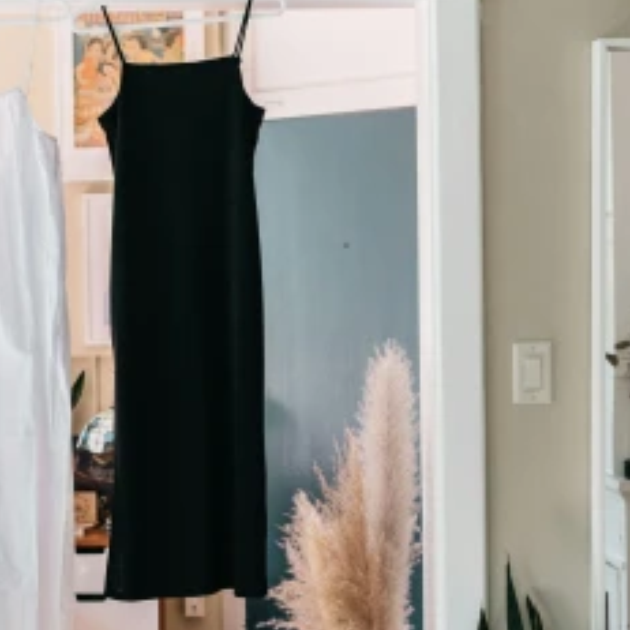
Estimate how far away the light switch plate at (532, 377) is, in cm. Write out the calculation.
Edge pixels: (532, 341), (532, 406)
Physical span ≈ 12.3 cm
Span in pixels = 406 - 341 = 65 px
Focal length ≈ 1710 px
Distance from the camera = focal length × physical span / span in pixels = 1710 × 12.3 / 65 = 323.6 cm
